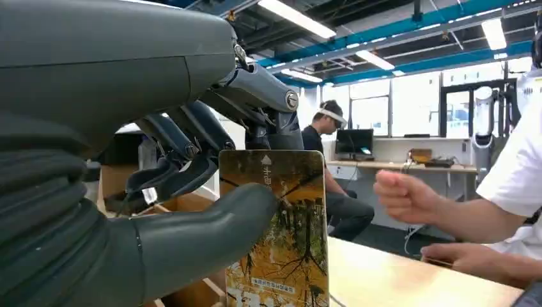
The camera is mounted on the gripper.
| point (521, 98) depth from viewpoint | 138.7 cm |
